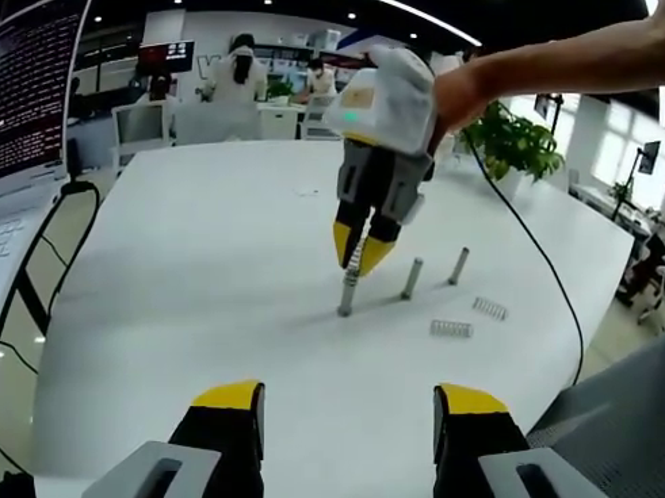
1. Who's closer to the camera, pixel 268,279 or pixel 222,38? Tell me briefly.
Pixel 268,279, I think.
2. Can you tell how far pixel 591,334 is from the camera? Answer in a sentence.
It's about 309 millimeters away.
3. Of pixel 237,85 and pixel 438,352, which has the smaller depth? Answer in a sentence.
That's pixel 438,352.
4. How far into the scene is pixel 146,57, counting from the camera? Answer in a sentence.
That's 2067 millimeters.
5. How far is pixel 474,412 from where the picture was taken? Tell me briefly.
76 millimeters, roughly.
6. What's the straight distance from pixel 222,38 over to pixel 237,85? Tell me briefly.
~3684 millimeters
